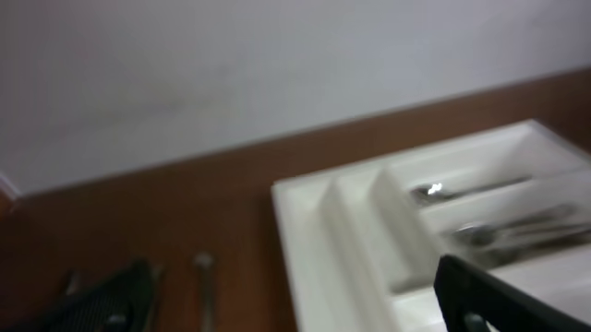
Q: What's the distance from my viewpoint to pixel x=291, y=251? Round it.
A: about 38 cm
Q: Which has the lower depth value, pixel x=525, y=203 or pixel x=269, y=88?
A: pixel x=525, y=203
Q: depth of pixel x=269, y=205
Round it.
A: about 51 cm
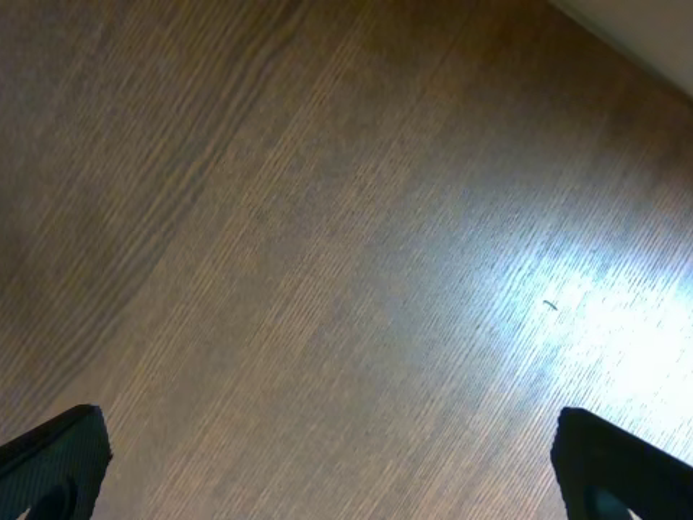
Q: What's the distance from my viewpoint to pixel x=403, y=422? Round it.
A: about 29 cm
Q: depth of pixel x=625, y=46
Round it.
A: about 30 cm
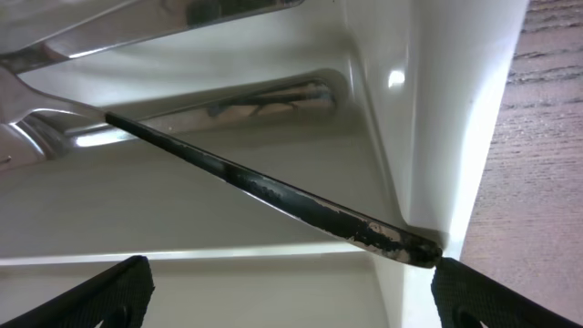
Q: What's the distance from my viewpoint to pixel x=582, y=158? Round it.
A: about 12 cm
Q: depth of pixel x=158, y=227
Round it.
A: about 11 cm
